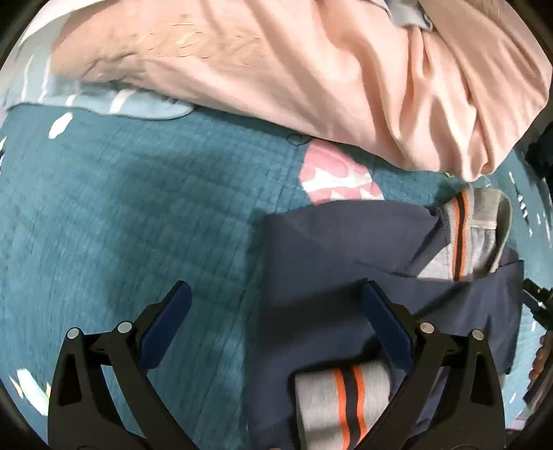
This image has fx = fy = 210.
**What distance is the spot at pixel 383,329 from the camera at in centimeters?**
8.2

**how much further is the spot at pixel 168,161 than the spot at pixel 317,99 from the cam
Use centimeters.**
3.0

**how far apart the spot at pixel 237,149 and the spot at pixel 336,314
Use centimeters.**
14.5

**Please report the distance between the lens and the spot at pixel 387,155. Use centimeters.**
14.9

**does the spot at pixel 170,141 exceed 9 cm in distance from the camera
Yes or no?**
Yes.

